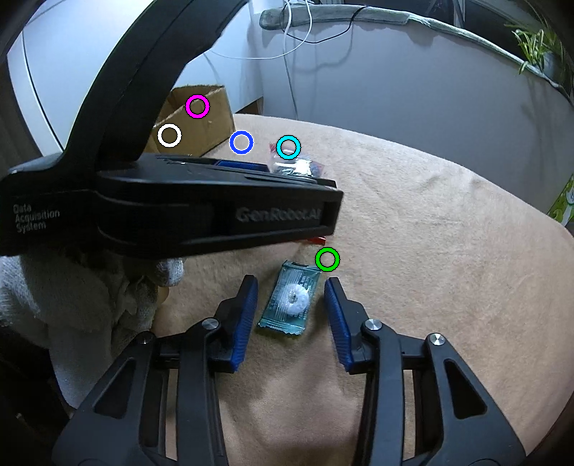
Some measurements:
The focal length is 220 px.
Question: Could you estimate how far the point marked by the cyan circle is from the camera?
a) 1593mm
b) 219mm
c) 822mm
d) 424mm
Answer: b

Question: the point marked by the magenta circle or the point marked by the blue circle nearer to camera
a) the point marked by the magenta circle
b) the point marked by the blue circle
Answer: a

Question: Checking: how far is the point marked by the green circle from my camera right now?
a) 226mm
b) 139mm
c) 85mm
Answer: b

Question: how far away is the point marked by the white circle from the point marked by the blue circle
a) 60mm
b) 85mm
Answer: b

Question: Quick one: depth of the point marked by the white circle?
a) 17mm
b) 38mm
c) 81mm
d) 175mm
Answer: d

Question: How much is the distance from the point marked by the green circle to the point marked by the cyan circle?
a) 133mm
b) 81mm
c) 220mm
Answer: a

